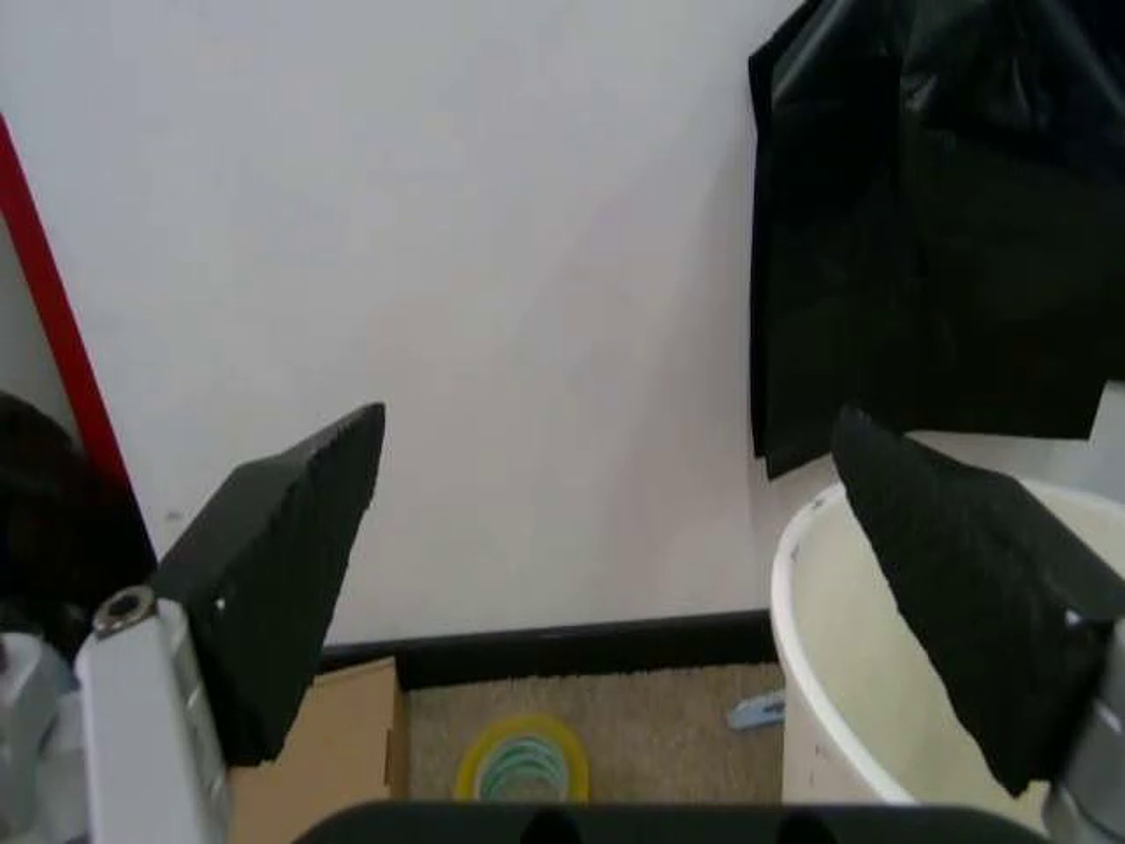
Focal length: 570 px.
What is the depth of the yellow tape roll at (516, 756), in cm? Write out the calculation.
Physical size ≈ 11.5 cm
Edge pixels: (465, 756), (586, 758)
Apparent size = √((586 − 465)² + (758 − 756)²) = 121 px
Depth = focal length × physical size ÷ apparent size = 570 × 11.5 ÷ 121 = 54.2 cm
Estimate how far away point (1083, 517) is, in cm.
35.3
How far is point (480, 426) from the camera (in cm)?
55.2
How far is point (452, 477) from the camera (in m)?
0.57
